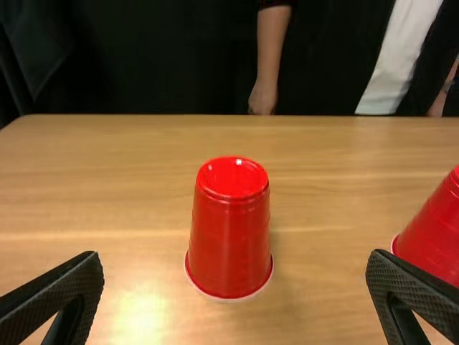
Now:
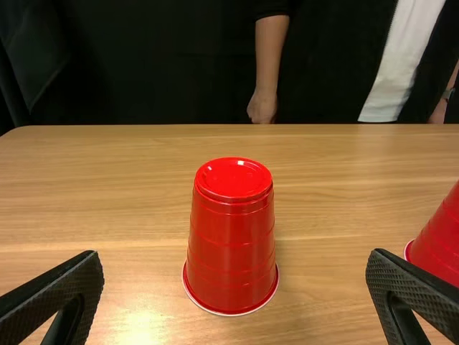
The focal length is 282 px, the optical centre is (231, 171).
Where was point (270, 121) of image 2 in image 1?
[270, 112]
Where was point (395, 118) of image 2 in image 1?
[393, 111]
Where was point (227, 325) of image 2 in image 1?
[225, 309]
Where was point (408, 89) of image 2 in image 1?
[407, 82]
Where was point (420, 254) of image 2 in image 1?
[406, 248]
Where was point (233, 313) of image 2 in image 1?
[230, 298]
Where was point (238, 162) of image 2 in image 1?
[237, 162]
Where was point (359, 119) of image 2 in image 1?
[357, 111]
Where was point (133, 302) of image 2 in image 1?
[140, 288]
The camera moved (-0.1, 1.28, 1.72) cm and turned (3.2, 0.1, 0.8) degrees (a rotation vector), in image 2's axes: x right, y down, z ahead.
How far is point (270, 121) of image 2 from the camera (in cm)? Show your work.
Match in image 1: (270, 112)
Lens distortion: small
With the camera's turn undone = (270, 112) rotated by (-3.2, -0.1, -0.8) degrees = (268, 128)
Disparity in y = 128 - 121 = 7 px, too small to triangulate
Depth by eye ~ 67.1 cm
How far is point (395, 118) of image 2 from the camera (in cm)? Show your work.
Match in image 1: (393, 111)
Lens distortion: small
With the camera's turn undone = (393, 111) rotated by (-3.2, -0.1, -0.8) degrees = (390, 125)
Disparity in y = 125 - 118 = 7 px, too small to triangulate
Depth by eye ~ 72.4 cm
